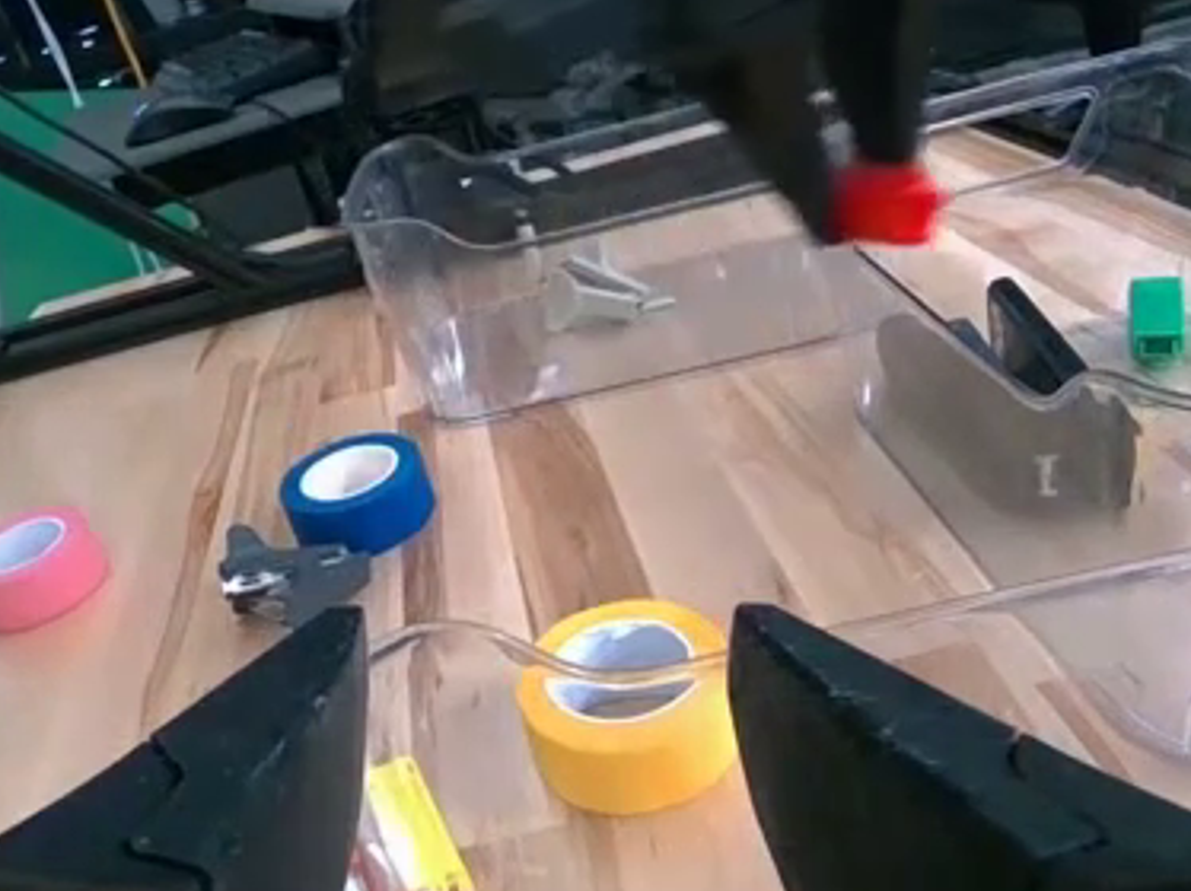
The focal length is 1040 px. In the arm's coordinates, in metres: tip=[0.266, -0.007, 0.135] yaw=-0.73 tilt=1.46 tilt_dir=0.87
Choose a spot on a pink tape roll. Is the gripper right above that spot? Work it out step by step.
Pink tape roll: pixel (33, 564)
Where the gripper would land: below the image
Offset right in the image ~ -0.226 m
Offset up in the image ~ 0.275 m
Image right, in the arm's axes = (cos(yaw), sin(yaw)) = (cos(-0.73), sin(-0.73)) = (0.745, -0.667)
Image up, in the arm's axes = (-sin(yaw), cos(yaw)) = (0.667, 0.745)
Move = offset right * image right + offset up * image up = -0.226 * (0.745, -0.667) + 0.275 * (0.667, 0.745) = (0.015, 0.356) m
Goal = tip + move = (0.266, -0.007) + (0.015, 0.356) = (0.281, 0.349) m
Distance to move = sqrt(0.015**2 + 0.356**2) = 0.356 m
Lined up (within 0.02 m)? 0.356 >= 0.02, so no
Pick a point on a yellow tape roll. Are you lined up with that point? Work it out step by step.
Yellow tape roll: pixel (632, 743)
Where the gripper would land: below the image
Offset right in the image ~ 0.002 m
Offset up in the image ~ 0.117 m
Image right, in the arm's axes = (cos(yaw), sin(yaw)) = (cos(-0.73), sin(-0.73)) = (0.745, -0.667)
Image up, in the arm's axes = (-sin(yaw), cos(yaw)) = (0.667, 0.745)
Move = offset right * image right + offset up * image up = 0.002 * (0.745, -0.667) + 0.117 * (0.667, 0.745) = (0.080, 0.086) m
Goal = tip + move = (0.266, -0.007) + (0.080, 0.086) = (0.346, 0.079) m
Distance to move = sqrt(0.080**2 + 0.086**2) = 0.117 m
Lined up (within 0.02 m)? 0.117 >= 0.02, so no
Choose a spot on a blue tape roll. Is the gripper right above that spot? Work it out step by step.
Blue tape roll: pixel (358, 485)
Where the gripper would land: below the image
Offset right in the image ~ -0.090 m
Offset up in the image ~ 0.302 m
Image right, in the arm's axes = (cos(yaw), sin(yaw)) = (cos(-0.73), sin(-0.73)) = (0.745, -0.667)
Image up, in the arm's axes = (-sin(yaw), cos(yaw)) = (0.667, 0.745)
Move = offset right * image right + offset up * image up = -0.090 * (0.745, -0.667) + 0.302 * (0.667, 0.745) = (0.134, 0.285) m
Goal = tip + move = (0.266, -0.007) + (0.134, 0.285) = (0.400, 0.278) m
Distance to move = sqrt(0.134**2 + 0.285**2) = 0.315 m
Lined up (within 0.02 m)? 0.315 >= 0.02, so no
